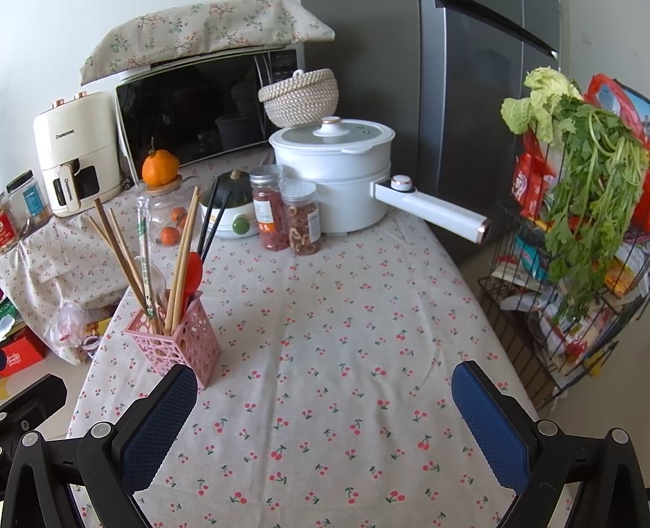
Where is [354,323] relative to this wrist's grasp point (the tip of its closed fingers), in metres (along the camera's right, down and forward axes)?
(0.037, 0.032, 0.281)

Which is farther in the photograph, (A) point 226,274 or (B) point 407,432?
(A) point 226,274

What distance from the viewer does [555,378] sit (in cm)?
39.4

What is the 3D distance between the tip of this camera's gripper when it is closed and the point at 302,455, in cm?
20.5

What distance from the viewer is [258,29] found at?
511 millimetres

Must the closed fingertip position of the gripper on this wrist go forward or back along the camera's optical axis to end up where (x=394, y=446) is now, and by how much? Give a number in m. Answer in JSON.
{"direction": "forward", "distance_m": 0.136}

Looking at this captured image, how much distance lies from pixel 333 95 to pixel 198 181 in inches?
13.98

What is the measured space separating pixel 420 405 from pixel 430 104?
2.027ft

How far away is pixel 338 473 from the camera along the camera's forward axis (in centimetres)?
24.8

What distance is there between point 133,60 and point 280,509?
0.77 meters

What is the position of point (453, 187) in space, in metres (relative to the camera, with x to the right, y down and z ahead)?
(0.332, -0.224, 0.719)

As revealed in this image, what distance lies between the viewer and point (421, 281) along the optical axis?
1.531 ft

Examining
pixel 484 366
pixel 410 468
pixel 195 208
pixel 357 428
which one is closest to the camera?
pixel 195 208

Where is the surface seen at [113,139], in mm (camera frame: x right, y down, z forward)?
(-555, -349, 578)

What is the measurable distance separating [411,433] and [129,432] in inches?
11.29

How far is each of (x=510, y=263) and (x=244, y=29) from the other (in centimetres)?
78.7

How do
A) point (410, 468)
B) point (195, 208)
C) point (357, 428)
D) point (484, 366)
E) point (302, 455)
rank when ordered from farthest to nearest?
point (484, 366)
point (357, 428)
point (302, 455)
point (410, 468)
point (195, 208)

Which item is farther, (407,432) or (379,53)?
(379,53)

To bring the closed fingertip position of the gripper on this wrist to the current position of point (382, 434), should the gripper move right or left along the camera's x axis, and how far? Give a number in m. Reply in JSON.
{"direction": "right", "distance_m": 0.058}

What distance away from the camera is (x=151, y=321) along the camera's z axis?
0.31 meters

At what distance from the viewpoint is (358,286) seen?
1.531 feet

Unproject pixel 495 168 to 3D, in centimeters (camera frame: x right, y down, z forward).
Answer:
(53.5, -33.2, 80.7)

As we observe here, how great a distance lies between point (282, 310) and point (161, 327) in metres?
0.18

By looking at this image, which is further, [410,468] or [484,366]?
[484,366]

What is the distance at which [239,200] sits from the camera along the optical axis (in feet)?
1.83

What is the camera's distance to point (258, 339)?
39.5cm

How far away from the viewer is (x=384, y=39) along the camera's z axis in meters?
0.58
